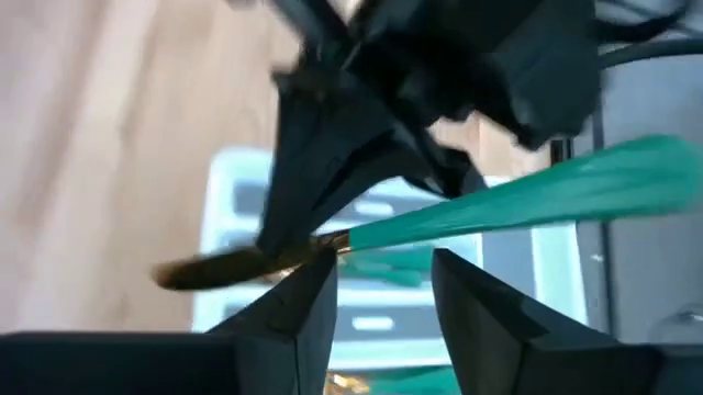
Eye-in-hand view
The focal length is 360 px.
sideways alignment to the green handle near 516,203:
Right by 4 cm.
